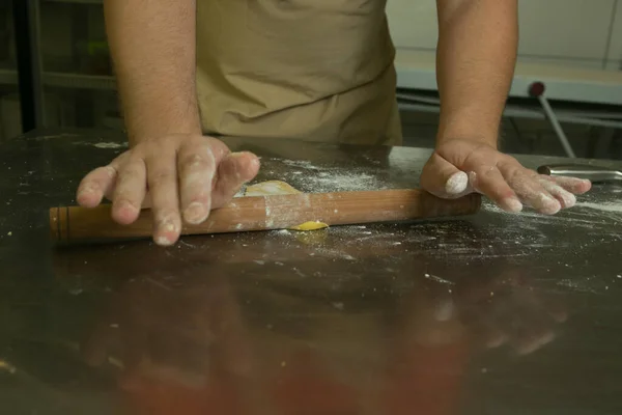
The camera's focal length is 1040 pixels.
- longest side of the wooden rolling pin at (267, 214): 42.5 cm
- viewer distance to the wooden rolling pin at (267, 214): 101.8 cm
